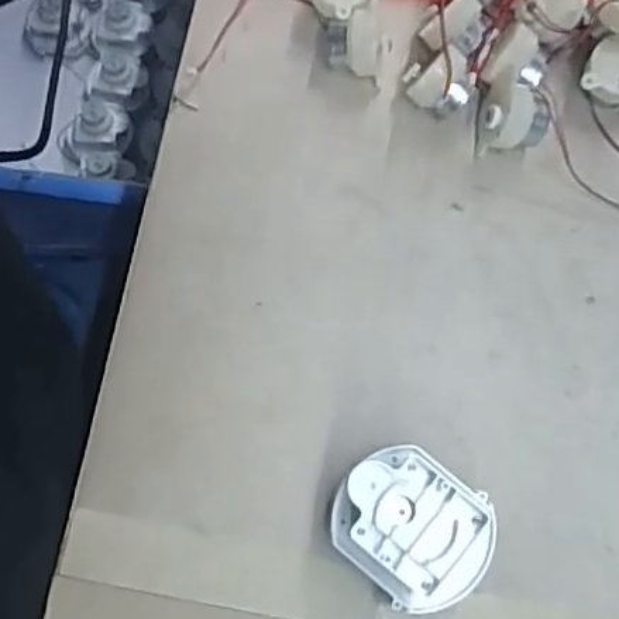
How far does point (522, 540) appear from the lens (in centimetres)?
37.2

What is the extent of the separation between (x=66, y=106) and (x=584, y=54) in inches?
23.37

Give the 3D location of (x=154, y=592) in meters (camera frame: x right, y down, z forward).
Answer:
(-0.070, 0.129, 0.354)

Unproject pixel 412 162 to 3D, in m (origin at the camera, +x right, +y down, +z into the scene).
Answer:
(0.052, -0.074, 0.414)

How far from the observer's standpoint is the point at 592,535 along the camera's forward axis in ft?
1.225

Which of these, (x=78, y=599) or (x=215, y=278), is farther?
(x=215, y=278)

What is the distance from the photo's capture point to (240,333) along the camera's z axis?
15.42 inches

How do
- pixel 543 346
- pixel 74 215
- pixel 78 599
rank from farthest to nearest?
pixel 74 215 → pixel 543 346 → pixel 78 599

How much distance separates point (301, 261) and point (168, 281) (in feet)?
0.217

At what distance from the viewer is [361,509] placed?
0.322m

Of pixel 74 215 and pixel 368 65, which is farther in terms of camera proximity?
pixel 74 215

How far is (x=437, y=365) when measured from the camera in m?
0.389

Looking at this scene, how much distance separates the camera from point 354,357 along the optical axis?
39.1 centimetres

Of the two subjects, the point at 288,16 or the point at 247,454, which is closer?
the point at 247,454

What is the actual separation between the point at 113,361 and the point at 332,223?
0.128m

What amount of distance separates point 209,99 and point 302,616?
0.257m

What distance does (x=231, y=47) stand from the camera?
0.419 meters

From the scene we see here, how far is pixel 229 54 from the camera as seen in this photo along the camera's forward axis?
0.418 metres

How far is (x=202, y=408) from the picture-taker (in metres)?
0.383

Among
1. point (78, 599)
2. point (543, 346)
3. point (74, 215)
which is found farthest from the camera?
point (74, 215)

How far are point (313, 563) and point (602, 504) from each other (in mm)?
140

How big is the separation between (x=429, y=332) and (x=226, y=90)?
6.32 inches

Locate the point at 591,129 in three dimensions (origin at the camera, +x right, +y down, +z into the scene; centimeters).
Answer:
(14.6, -9.3, 42.3)
